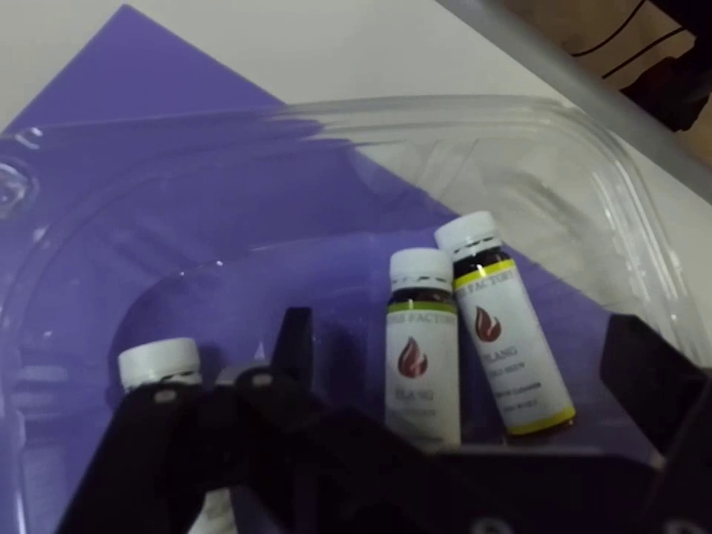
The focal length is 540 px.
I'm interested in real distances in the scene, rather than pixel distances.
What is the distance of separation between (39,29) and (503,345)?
0.194 meters

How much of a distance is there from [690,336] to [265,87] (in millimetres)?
202

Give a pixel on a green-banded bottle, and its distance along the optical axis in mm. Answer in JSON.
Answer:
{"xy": [421, 363], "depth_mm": 173}

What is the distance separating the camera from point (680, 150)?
256 mm

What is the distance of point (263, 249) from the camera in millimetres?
190

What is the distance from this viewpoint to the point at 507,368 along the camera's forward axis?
17.9cm

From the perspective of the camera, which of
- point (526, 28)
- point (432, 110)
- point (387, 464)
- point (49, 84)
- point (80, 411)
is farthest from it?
point (526, 28)

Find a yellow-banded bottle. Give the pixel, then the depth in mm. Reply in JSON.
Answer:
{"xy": [511, 345], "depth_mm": 179}

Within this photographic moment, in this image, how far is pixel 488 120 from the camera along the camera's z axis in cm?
23.1

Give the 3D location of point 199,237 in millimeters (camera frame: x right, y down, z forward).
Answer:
(-53, -10, 185)

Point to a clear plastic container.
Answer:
(415,110)

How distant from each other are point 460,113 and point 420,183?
40mm

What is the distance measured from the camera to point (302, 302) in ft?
0.617

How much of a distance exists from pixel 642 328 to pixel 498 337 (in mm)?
48

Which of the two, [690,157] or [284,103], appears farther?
[690,157]

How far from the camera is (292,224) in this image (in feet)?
0.641

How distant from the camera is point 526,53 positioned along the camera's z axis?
0.810 ft

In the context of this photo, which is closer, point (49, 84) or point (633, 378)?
point (633, 378)

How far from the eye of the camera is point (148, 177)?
0.613 feet

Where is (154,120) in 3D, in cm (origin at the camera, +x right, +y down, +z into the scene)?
(-7.1, -5.2, 19.3)
